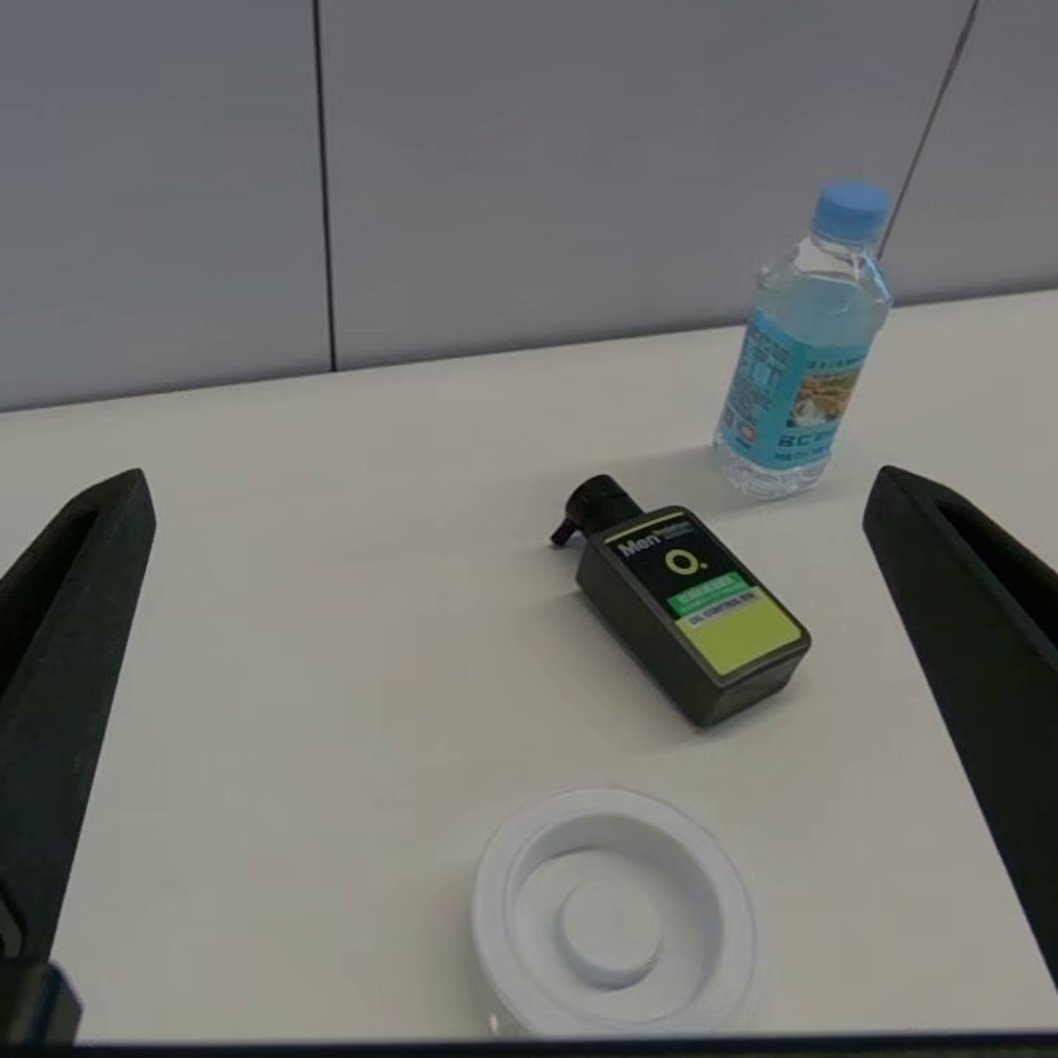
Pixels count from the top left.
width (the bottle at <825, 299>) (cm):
6
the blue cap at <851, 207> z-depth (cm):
44
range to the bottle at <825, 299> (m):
0.46
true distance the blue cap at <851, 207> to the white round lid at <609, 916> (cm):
33
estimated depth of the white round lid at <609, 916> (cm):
35
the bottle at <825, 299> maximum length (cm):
18
